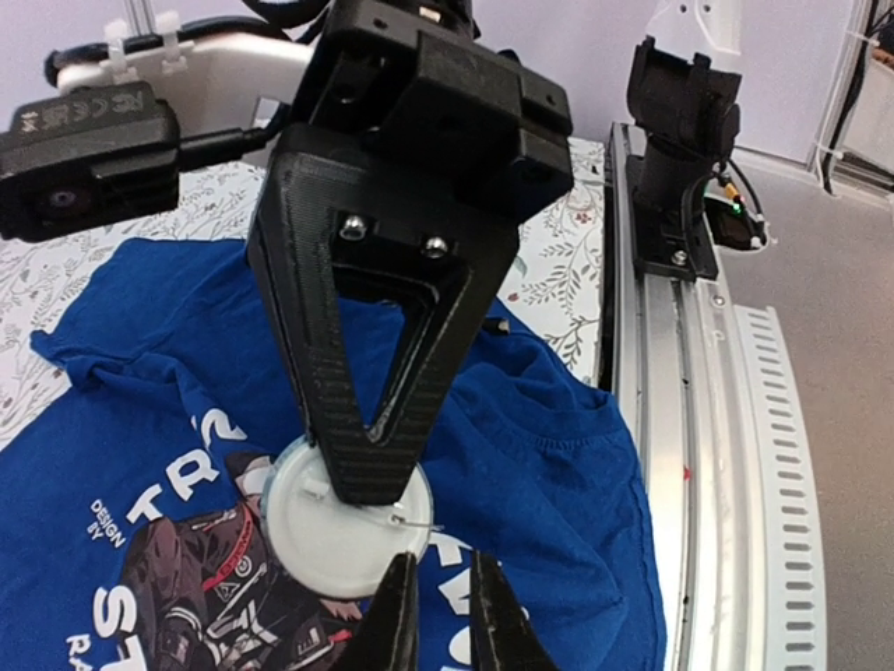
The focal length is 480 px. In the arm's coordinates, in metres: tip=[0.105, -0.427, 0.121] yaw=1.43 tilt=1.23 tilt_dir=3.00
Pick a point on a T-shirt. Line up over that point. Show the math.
T-shirt: pixel (137, 562)
Going straight down, the gripper lands at: (447, 620)
Offset right in the image ≈ -0.162 m
Offset up in the image ≈ 0.020 m
Image right, in the arm's axes = (cos(yaw), sin(yaw)) = (cos(1.43), sin(1.43)) = (0.140, 0.990)
Image up, in the arm's axes = (-sin(yaw), cos(yaw)) = (-0.990, 0.140)
Move = offset right · image right + offset up · image up = -0.162 · (0.140, 0.990) + 0.020 · (-0.990, 0.140) = (-0.042, -0.158) m
Goal = tip + move = (0.105, -0.427) + (-0.042, -0.158) = (0.063, -0.585) m
Distance to move = √((-0.042)² + (-0.158)²) = 0.163 m
Already lined up (within 0.02 m)? 0.163 ≥ 0.02, so no
